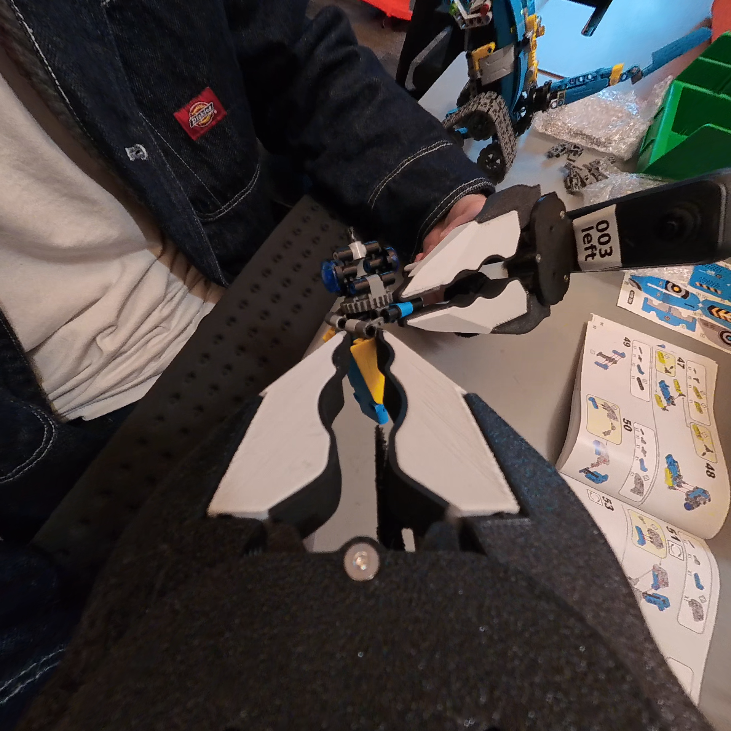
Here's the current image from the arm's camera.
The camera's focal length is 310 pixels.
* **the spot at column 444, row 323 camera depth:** 16.6cm
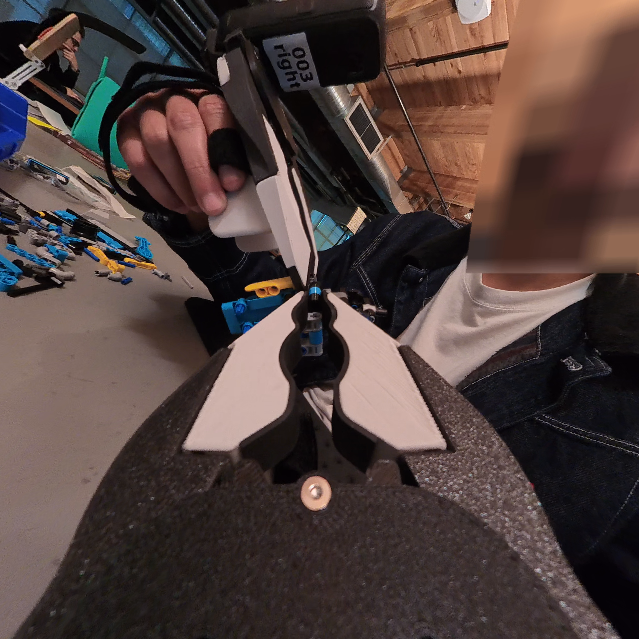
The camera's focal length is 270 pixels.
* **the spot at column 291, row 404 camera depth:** 7.4cm
